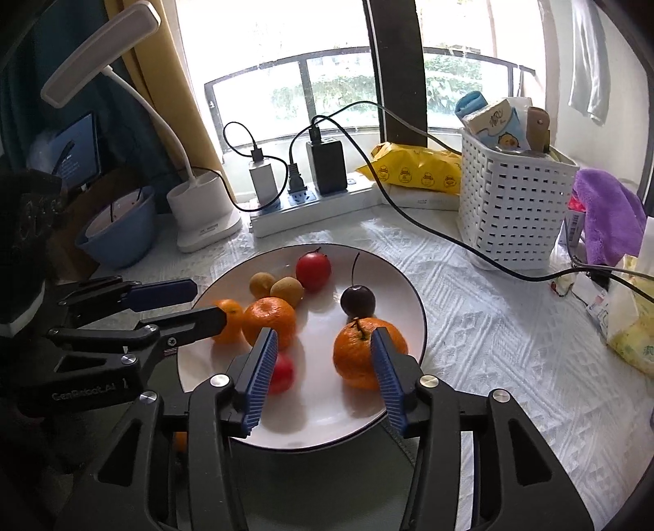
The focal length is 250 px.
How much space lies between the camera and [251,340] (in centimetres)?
16.1

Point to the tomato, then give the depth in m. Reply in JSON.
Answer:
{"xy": [282, 372], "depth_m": 0.134}

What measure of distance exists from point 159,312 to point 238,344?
131 mm

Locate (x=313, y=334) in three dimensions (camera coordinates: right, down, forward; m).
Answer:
(-0.007, 0.050, 0.184)

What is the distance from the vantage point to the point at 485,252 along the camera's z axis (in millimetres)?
194

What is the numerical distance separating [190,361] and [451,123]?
217.4cm

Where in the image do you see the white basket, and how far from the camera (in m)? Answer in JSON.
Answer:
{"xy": [510, 213], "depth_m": 0.160}

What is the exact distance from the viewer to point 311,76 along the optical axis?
1.366 metres

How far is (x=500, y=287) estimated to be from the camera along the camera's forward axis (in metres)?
0.184

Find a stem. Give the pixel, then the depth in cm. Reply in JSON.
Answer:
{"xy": [359, 328], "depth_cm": 13.8}

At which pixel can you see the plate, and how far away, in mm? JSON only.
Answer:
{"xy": [327, 428], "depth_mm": 117}

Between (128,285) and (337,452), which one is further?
(128,285)

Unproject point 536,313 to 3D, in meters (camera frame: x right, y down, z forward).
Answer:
(0.182, 0.040, 0.154)

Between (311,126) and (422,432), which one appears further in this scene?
(311,126)

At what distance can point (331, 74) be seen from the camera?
1.363m

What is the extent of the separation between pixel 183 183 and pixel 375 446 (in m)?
0.398

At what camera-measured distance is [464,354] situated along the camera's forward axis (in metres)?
0.151

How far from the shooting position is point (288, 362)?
14.0cm

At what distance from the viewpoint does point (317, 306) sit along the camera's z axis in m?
0.204

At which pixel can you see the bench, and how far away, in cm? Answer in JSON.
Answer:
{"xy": [490, 347], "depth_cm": 14.9}

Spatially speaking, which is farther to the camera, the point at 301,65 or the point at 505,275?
the point at 301,65

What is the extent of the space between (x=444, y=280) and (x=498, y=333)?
70 mm

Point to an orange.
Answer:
[229,321]
